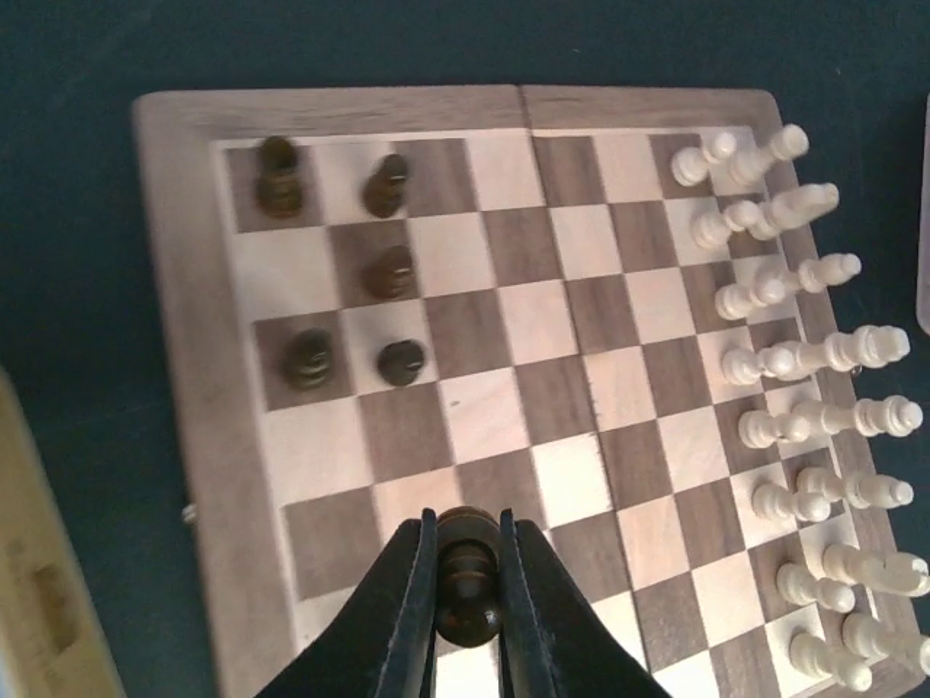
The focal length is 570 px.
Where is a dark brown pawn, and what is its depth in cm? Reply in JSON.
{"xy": [279, 192], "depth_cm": 18.5}
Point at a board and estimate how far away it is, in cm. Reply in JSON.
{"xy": [573, 403], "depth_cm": 22.0}
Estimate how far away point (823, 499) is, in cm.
21.8
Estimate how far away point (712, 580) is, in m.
0.228
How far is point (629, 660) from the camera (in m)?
0.053
